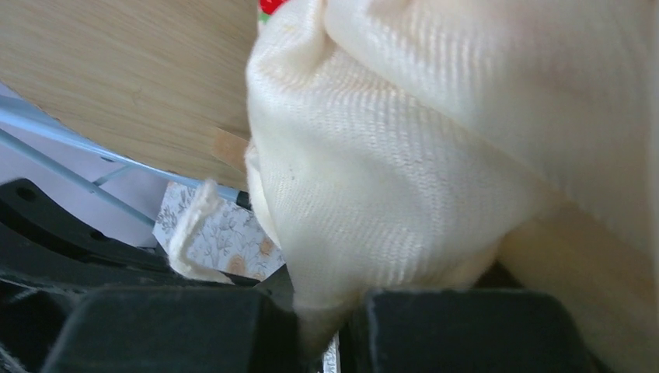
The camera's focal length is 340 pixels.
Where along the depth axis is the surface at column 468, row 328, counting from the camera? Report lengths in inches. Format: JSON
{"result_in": 1.2}

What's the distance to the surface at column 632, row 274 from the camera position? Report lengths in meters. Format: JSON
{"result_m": 0.059}

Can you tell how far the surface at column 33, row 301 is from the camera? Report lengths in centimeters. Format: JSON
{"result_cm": 12.0}

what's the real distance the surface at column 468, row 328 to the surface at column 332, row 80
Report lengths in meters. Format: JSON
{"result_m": 0.047}

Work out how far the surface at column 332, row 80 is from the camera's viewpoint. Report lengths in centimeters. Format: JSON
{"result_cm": 6.1}

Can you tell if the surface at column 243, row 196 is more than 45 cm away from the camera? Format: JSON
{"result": false}

